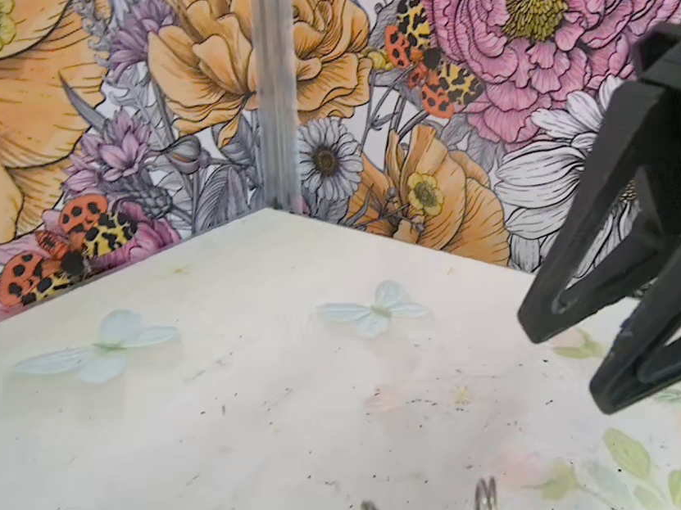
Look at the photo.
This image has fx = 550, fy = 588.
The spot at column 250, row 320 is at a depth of 59.4 cm.
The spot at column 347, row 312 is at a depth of 59.7 cm.
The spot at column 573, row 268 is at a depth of 15.2 cm.
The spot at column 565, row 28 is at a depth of 61.6 cm.
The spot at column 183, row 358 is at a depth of 54.3 cm.
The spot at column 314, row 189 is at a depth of 91.6 cm.
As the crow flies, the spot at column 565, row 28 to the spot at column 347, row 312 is 40.2 cm.
